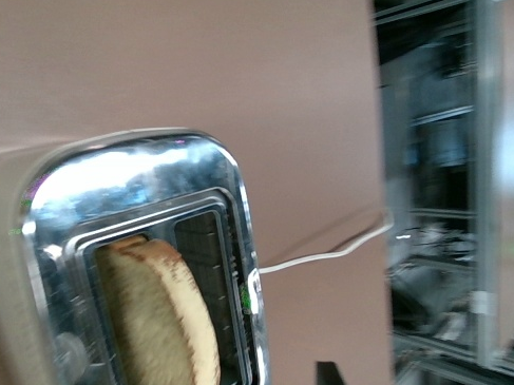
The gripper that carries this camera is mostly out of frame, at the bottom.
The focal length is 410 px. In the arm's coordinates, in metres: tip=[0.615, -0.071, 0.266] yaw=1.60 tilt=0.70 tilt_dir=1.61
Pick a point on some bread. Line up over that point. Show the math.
Bread: pixel (166, 338)
Where the gripper would land: (113, 317)
Error right in the picture ≈ 0.016 m
Error up in the picture ≈ -0.007 m
Picture right, in the arm's axes = (cos(yaw), sin(yaw)) = (cos(1.60), sin(1.60)) = (-0.029, 1.000)
Picture up, in the arm's axes = (-sin(yaw), cos(yaw)) = (-1.000, -0.029)
Move = error right × picture right + error up × picture up = 0.016 × (-0.029, 1.000) + (-0.007) × (-1.000, -0.029) = (0.007, 0.016) m
New position = tip + move = (0.615, -0.071) + (0.007, 0.016) = (0.622, -0.055) m
Length of the move = √(0.007² + 0.016²) = 0.017 m
Already lined up (within 0.02 m)? 0.017 < 0.02, so yes
